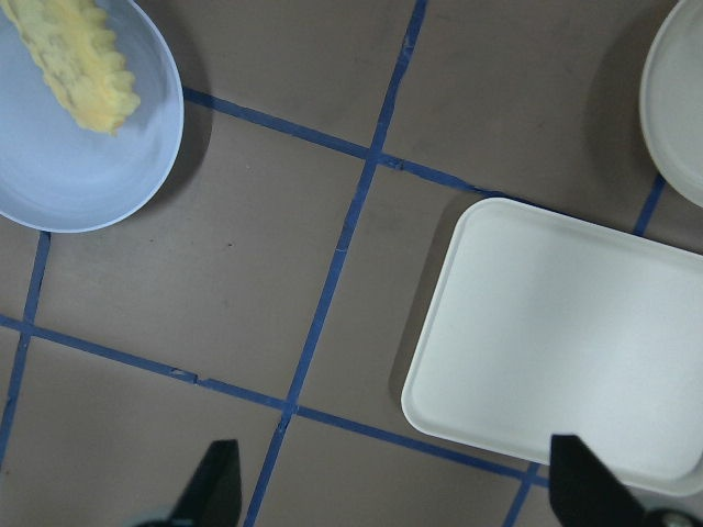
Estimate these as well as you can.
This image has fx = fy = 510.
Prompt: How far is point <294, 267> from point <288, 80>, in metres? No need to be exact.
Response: Roughly 0.16 m in a straight line.

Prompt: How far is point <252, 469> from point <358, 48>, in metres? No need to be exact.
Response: Roughly 0.39 m in a straight line.

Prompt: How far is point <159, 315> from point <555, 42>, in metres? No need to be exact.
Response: Roughly 0.41 m in a straight line.

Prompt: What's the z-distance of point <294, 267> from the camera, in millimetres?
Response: I'd say 443 mm.

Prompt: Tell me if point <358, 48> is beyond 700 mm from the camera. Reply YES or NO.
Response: NO

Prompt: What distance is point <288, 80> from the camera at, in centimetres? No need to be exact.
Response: I'd estimate 41 cm.

